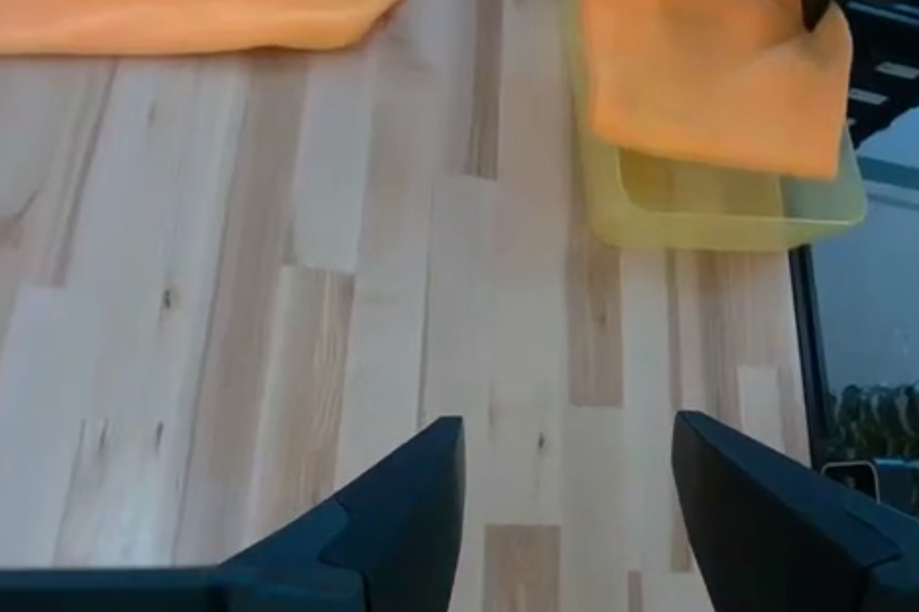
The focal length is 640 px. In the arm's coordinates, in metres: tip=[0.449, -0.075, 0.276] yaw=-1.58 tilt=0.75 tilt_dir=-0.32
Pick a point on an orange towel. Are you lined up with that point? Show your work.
Orange towel: at (719, 81)
Going straight down, the gripper lands at: (395, 530)
Offset right in the image ~ 0.170 m
Offset up in the image ~ 0.262 m
Image right, in the arm's axes = (cos(yaw), sin(yaw)) = (cos(-1.58), sin(-1.58)) = (-0.009, -1.000)
Image up, in the arm's axes = (-sin(yaw), cos(yaw)) = (1.000, -0.009)
Move = offset right * image right + offset up * image up = 0.170 * (-0.009, -1.000) + 0.262 * (1.000, -0.009) = (0.260, -0.172) m
New position = tip + move = (0.449, -0.075) + (0.260, -0.172) = (0.709, -0.247) m
Distance to move = sqrt(0.260**2 + (-0.172)**2) = 0.312 m
Lined up (within 0.02 m)? 0.312 >= 0.02, so no
